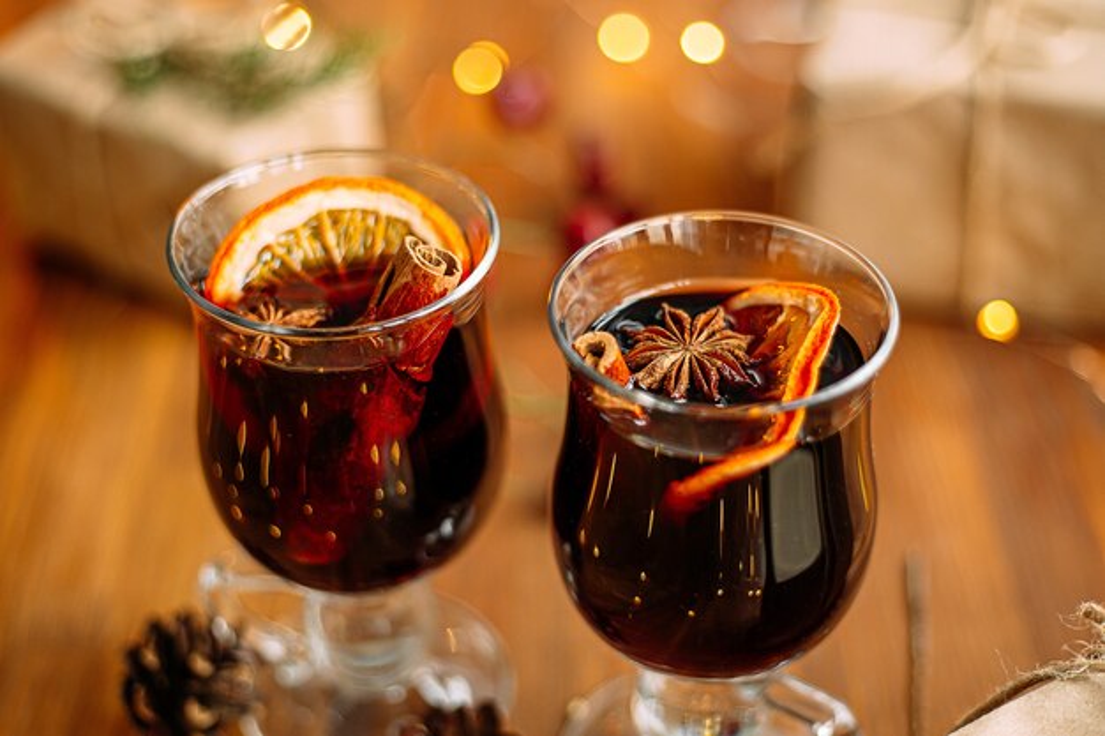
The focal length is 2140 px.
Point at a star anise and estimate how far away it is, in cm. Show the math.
Location: (689, 355)
Edge pixels: (625, 355), (747, 355)
Size in pixels = 747 - 625 = 122 px
Real size ~ 2.7 cm
Distance from the camera = focal length * real size / size in pixels = 2140 * 2.7 / 122 = 47.4 cm
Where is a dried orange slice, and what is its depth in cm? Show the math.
Location: (327, 233)
Edge pixels: (214, 258), (440, 209)
Size in pixels = sqrt((440 - 214)**2 + (258 - 209)**2) = 231 px
Real size ~ 5.5 cm
Distance from the camera = focal length * real size / size in pixels = 2140 * 5.5 / 231 = 51.0 cm
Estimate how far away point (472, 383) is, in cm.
49.7
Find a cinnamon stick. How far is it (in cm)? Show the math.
Location: (413, 279)
Edge pixels: (368, 315), (451, 251)
Size in pixels = sqrt((451 - 368)**2 + (315 - 251)**2) = 105 px
Real size ~ 2.3 cm
Distance from the camera = focal length * real size / size in pixels = 2140 * 2.3 / 105 = 46.9 cm
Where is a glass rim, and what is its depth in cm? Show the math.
Location: (742, 408)
Edge pixels: (548, 309), (897, 334)
Size in pixels = sqrt((897 - 548)**2 + (334 - 309)**2) = 350 px
Real size ~ 7.2 cm
Distance from the camera = focal length * real size / size in pixels = 2140 * 7.2 / 350 = 44.0 cm
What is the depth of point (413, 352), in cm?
47.4
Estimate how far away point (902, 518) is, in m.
0.603
